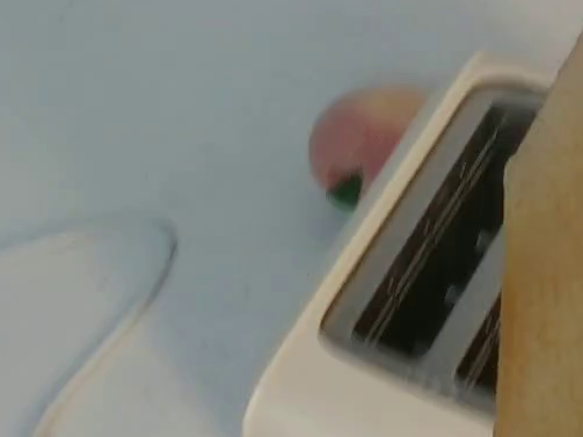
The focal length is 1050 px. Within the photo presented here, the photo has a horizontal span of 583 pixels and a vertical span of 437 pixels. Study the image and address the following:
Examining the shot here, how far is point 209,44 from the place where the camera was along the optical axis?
0.72m

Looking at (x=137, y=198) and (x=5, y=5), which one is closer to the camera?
(x=137, y=198)

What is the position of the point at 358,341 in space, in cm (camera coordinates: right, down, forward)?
(2.5, 4.5, 38.3)

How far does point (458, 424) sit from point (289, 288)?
253mm

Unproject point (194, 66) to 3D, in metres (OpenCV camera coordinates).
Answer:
(-0.066, -0.103, 0.717)

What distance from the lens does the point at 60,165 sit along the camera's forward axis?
0.69 metres

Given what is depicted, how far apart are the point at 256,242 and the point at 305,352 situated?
24.6 centimetres

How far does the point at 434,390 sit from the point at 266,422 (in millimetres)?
60

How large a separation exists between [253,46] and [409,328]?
37.2 centimetres

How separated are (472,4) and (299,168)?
0.16 meters

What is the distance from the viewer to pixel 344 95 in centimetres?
65.6

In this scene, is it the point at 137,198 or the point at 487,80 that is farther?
the point at 137,198

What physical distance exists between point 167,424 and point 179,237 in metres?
0.12

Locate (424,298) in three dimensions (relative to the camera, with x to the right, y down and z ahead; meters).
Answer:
(0.050, 0.030, 0.390)

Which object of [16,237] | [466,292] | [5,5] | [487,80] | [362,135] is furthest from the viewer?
[5,5]

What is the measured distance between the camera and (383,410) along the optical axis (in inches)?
14.31

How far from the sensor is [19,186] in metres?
0.69

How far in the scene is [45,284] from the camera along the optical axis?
637mm

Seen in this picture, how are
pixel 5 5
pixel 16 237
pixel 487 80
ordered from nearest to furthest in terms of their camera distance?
1. pixel 487 80
2. pixel 16 237
3. pixel 5 5

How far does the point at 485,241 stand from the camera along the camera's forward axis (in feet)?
1.32

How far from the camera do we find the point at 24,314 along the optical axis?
0.63m

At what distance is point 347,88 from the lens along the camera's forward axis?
0.67 m

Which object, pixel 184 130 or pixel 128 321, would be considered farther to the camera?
pixel 184 130
